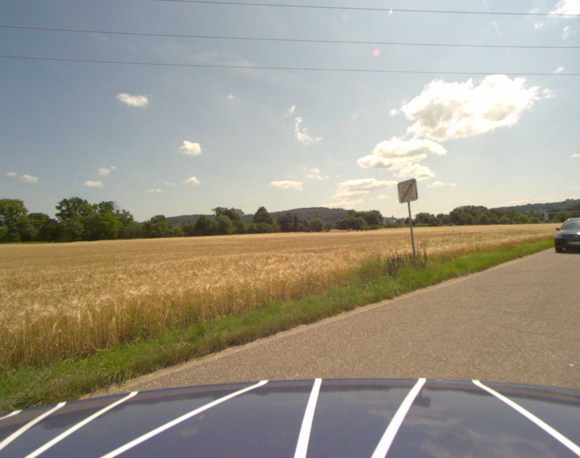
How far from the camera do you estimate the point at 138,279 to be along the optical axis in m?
7.79

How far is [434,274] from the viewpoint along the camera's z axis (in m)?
8.38

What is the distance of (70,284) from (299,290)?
496 centimetres

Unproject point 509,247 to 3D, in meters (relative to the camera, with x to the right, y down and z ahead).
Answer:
(11.66, 0.95, 15.19)

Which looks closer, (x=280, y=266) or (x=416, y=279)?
(x=416, y=279)

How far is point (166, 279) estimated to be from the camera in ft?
25.3

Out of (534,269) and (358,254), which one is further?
(358,254)

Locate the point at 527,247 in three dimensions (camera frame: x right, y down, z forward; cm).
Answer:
(1273, 97, 1520)

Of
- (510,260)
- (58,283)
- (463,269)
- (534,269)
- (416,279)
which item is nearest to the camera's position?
(416,279)

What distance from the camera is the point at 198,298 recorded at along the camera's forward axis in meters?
5.75

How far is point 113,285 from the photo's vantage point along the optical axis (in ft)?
23.3

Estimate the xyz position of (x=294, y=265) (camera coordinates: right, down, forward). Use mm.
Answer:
(192, 1084, 9249)

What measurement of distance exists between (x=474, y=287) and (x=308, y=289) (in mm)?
4246

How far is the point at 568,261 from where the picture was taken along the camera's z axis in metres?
10.9

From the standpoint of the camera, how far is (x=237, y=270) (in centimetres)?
877

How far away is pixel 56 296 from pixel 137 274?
265 centimetres

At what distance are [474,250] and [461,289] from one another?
23.0ft

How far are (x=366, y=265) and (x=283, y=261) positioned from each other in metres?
3.04

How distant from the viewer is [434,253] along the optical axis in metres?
11.4

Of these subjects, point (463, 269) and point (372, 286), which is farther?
point (463, 269)

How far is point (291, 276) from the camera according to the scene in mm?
7695

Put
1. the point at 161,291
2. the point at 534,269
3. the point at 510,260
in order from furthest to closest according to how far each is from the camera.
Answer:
the point at 510,260 > the point at 534,269 > the point at 161,291

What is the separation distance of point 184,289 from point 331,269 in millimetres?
3911
